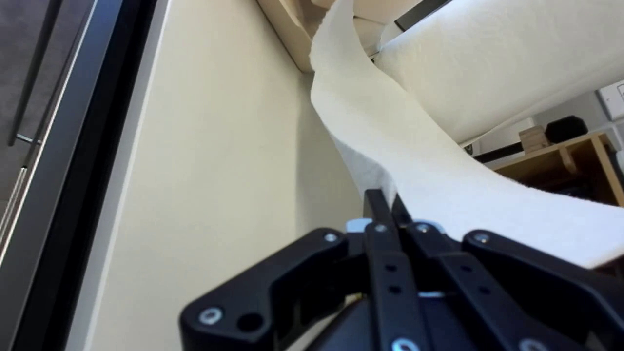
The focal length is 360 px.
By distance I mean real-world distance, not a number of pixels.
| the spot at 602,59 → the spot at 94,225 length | 48.8cm |
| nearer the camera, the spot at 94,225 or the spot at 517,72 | The spot at 94,225 |
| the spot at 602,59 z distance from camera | 37.6cm |
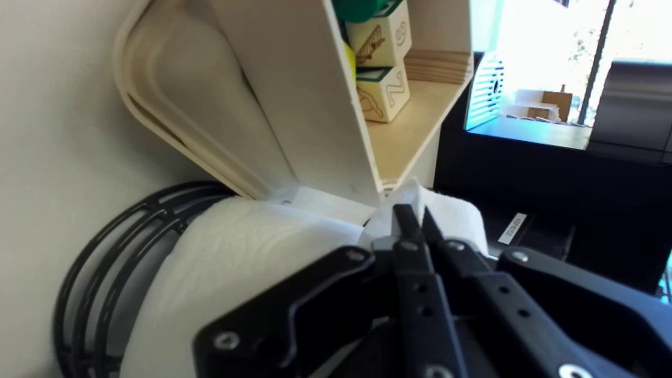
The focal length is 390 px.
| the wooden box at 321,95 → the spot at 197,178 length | 13.5cm |
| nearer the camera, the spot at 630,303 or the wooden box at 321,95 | The spot at 630,303 |
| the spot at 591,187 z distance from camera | 52.9cm |
